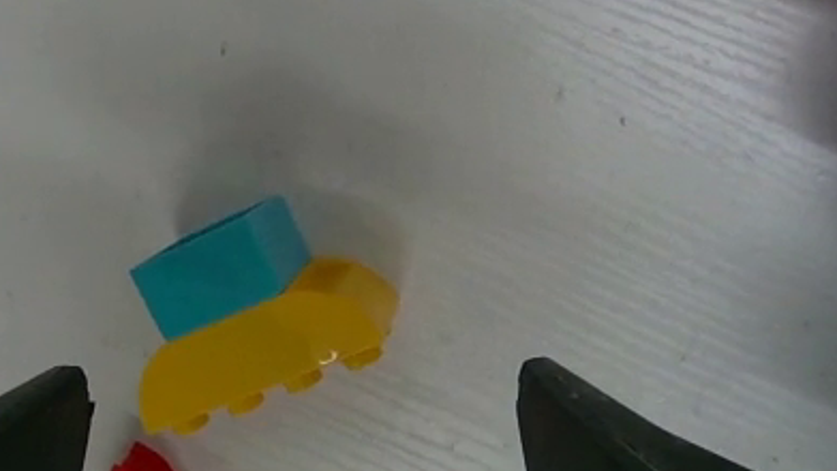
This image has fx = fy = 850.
- Gust hitting the yellow brick at [266, 345] on its outward-facing side: would it move right or left in the photo?
- right
- Is the yellow brick at [266, 345] closer to the image's right edge than to its left edge?
- no
- Going by the picture, should the cyan brick at [221, 264] be shifted right or left to make it more off-centre?
- left
